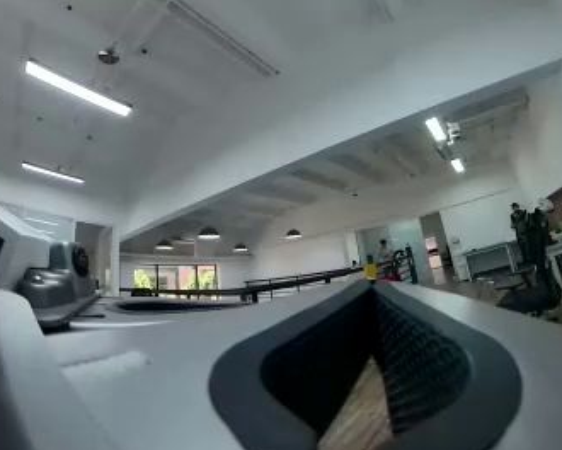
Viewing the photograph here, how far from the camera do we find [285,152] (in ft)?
8.572

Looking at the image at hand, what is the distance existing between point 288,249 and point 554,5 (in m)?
6.607

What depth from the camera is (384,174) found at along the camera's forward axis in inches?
236.01

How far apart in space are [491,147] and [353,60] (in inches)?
192.21

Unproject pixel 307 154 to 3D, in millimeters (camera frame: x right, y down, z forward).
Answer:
(229, -660, 2401)

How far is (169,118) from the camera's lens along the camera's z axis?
13.128 feet

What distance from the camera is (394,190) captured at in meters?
5.893

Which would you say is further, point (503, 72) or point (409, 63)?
point (409, 63)

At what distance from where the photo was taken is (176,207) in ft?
13.595

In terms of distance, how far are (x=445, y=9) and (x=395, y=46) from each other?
598 mm

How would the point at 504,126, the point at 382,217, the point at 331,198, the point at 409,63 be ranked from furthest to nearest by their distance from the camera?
the point at 331,198 > the point at 382,217 > the point at 504,126 > the point at 409,63

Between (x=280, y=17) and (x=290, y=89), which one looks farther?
(x=290, y=89)

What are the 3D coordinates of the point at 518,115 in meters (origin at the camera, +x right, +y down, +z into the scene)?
(4.061, -1.763, 2.879)

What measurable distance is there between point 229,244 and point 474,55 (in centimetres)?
672.9

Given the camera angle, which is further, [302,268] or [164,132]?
[302,268]

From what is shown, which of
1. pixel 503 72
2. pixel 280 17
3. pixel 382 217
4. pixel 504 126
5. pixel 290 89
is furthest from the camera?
pixel 382 217

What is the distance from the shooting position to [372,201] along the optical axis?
240.60 inches

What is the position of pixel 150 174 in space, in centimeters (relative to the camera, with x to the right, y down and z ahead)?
(-255.6, -84.6, 511.0)

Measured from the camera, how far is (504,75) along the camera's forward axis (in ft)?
3.679

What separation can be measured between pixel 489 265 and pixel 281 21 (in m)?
6.407

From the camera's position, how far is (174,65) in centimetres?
283.7

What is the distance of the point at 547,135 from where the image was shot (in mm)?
1991

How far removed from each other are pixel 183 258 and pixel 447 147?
21.390 feet
